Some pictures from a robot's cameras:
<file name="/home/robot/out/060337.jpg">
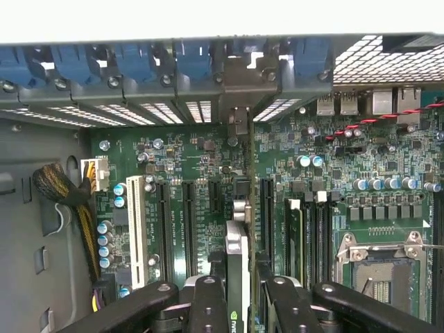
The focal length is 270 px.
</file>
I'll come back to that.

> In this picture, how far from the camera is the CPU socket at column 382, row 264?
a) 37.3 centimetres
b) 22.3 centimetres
b
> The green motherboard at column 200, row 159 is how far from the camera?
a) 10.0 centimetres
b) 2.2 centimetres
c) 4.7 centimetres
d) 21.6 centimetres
d
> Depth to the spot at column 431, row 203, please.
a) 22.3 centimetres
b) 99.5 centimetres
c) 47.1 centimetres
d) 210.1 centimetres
a
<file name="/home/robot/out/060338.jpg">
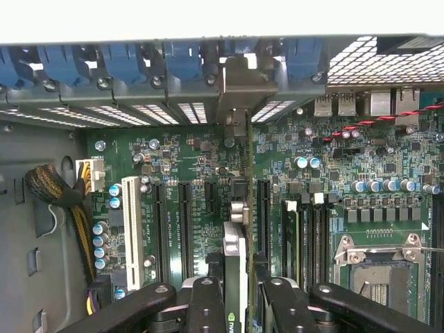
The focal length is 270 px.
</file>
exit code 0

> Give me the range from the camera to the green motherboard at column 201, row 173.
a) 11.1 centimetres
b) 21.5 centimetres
b
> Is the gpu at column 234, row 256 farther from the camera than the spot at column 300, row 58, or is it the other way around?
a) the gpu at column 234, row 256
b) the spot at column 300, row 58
a
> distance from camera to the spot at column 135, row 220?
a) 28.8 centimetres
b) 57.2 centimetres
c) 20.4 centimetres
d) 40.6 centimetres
c
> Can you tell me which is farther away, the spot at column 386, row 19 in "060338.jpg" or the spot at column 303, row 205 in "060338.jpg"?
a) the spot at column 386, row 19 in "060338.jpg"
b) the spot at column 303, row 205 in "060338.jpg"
b
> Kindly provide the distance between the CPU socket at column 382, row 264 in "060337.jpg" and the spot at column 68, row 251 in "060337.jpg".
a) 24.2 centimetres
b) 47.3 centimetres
a
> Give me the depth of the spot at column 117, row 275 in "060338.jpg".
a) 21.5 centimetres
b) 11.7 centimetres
a
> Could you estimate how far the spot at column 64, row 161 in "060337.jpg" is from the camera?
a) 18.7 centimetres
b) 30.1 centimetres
a
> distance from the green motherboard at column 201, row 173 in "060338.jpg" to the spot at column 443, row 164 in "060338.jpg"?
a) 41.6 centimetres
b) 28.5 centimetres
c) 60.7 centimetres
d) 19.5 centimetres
d
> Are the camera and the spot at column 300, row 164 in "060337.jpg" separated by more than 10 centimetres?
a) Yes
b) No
a
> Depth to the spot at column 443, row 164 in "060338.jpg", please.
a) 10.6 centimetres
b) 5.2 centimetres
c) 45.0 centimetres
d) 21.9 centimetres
d
